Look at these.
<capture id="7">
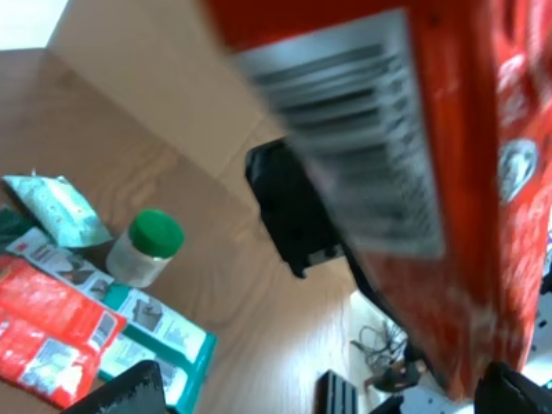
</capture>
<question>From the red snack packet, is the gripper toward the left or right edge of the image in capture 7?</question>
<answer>right</answer>
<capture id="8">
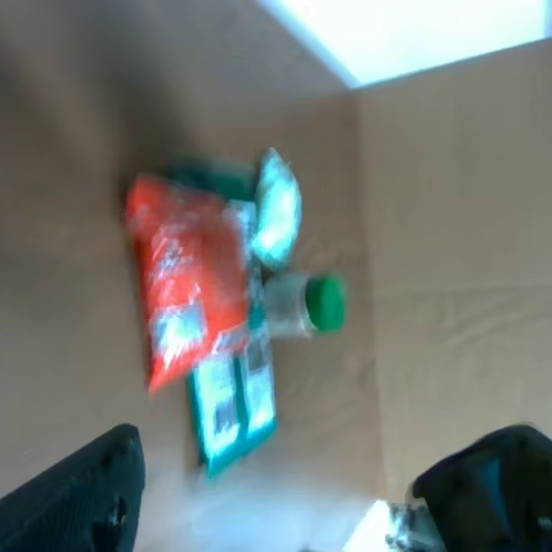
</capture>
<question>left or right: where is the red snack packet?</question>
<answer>left</answer>
